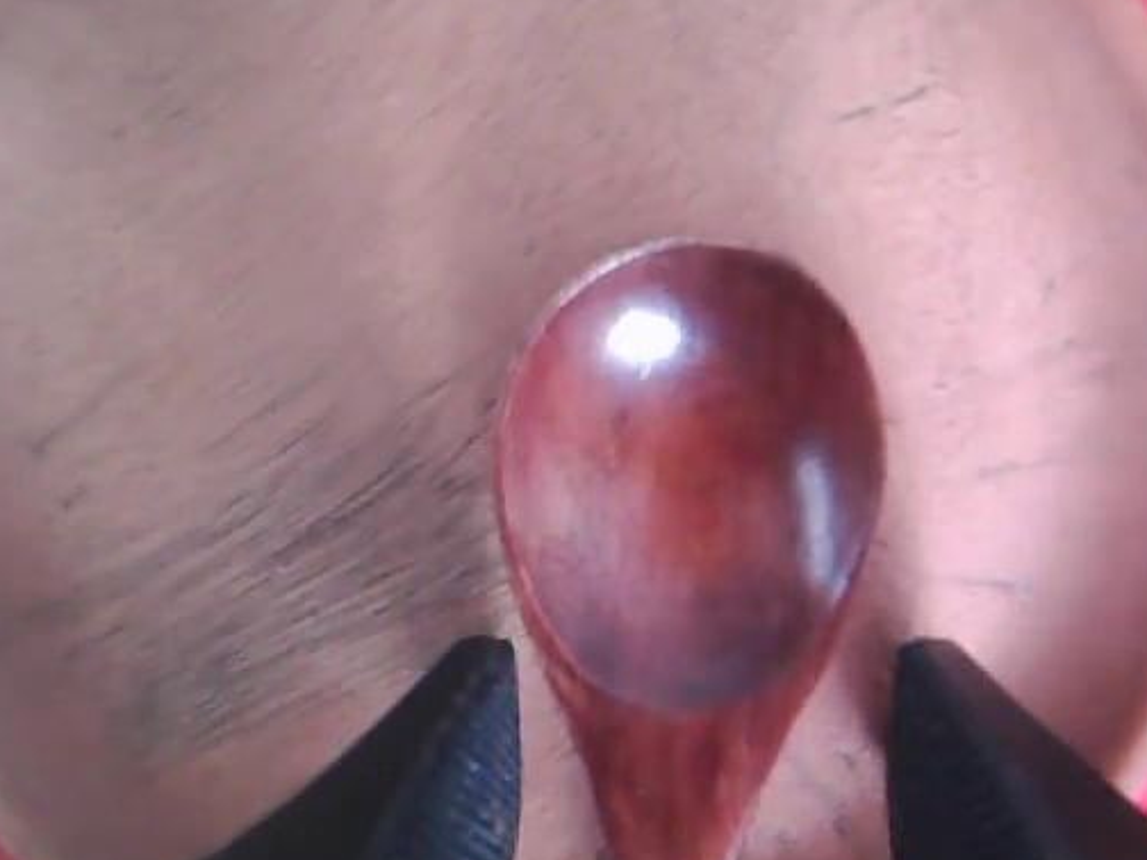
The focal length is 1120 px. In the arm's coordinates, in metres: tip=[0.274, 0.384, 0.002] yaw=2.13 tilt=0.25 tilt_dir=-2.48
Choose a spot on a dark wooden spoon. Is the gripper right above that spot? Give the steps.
Dark wooden spoon: at (688, 478)
Where the gripper would land: (715, 723)
Gap right in the picture ~ -0.003 m
Gap up in the picture ~ 0.027 m
Picture right, in the arm's axes = (cos(yaw), sin(yaw)) = (cos(2.13), sin(2.13)) = (-0.531, 0.848)
Picture up, in the arm's axes = (-sin(yaw), cos(yaw)) = (-0.848, -0.531)
Move = gap right * picture right + gap up * picture up = -0.003 * (-0.531, 0.848) + 0.027 * (-0.848, -0.531) = (-0.021, -0.017) m
Goal = tip + move = (0.274, 0.384) + (-0.021, -0.017) = (0.253, 0.367) m
Length of the move = sqrt((-0.021)**2 + (-0.017)**2) = 0.027 m
Lined up (within 0.02 m)? 0.027 >= 0.02, so no
